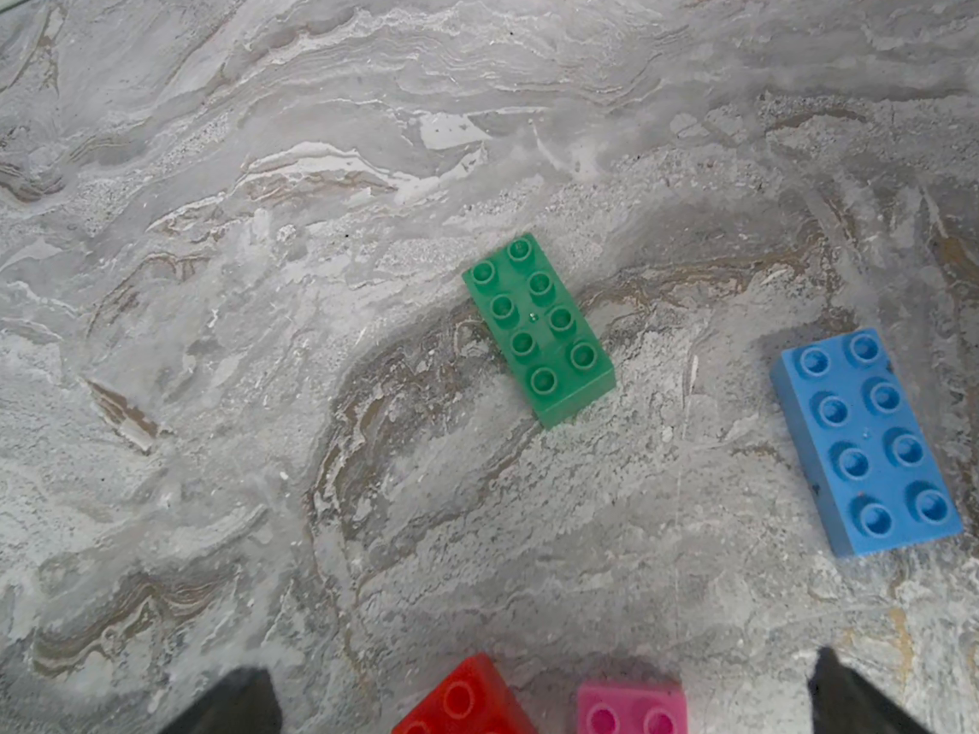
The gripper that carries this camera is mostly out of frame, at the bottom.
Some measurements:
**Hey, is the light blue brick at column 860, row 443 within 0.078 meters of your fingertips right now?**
No

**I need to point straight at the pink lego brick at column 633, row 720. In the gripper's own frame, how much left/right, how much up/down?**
Right by 0.026 meters and down by 0.069 meters

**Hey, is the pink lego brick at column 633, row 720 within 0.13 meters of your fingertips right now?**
Yes

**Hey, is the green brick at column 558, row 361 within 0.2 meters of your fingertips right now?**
Yes

